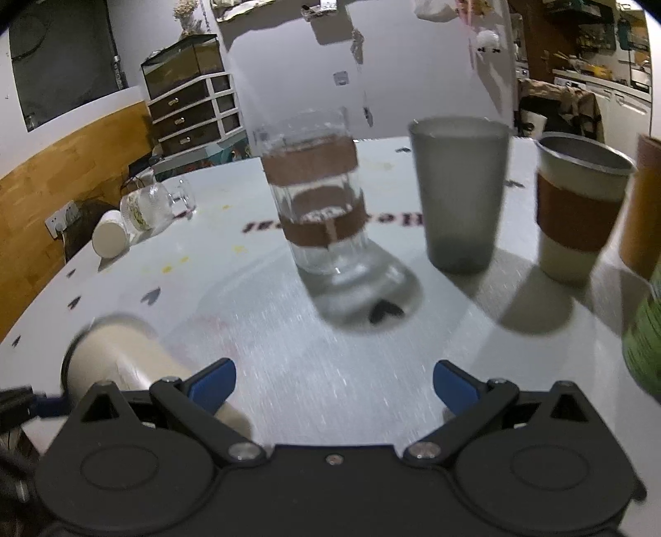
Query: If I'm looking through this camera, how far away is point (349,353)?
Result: 199 millimetres
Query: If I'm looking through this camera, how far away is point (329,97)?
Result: 1072 millimetres
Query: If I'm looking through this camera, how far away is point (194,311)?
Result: 266 millimetres
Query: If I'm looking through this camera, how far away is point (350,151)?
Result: 218 millimetres
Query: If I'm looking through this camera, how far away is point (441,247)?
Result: 235 millimetres
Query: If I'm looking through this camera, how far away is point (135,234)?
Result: 473 millimetres
